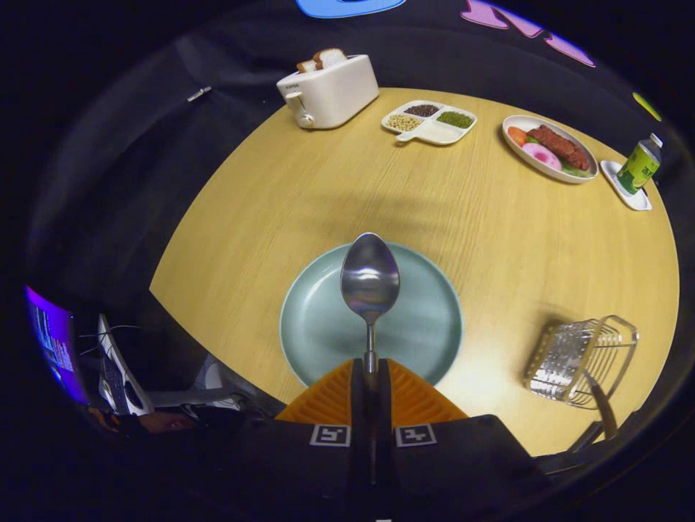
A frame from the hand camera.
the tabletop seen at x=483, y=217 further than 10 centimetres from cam yes
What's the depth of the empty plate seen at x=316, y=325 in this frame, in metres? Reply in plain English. Relative to the camera, the empty plate seen at x=316, y=325 sits at a depth of 0.273 metres.
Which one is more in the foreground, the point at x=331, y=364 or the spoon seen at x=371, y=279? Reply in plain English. Of the spoon seen at x=371, y=279 and the point at x=331, y=364, the one nearer the lens is the spoon seen at x=371, y=279.
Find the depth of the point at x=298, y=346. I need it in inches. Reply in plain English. In camera coordinates, the point at x=298, y=346 has a depth of 10.3 inches.
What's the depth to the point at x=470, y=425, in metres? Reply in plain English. Along the camera's viewing axis, the point at x=470, y=425 is 0.055 metres out.
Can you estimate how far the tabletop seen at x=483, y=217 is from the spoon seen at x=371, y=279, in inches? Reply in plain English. From the spoon seen at x=371, y=279 to the tabletop seen at x=483, y=217 it is 8.6 inches.
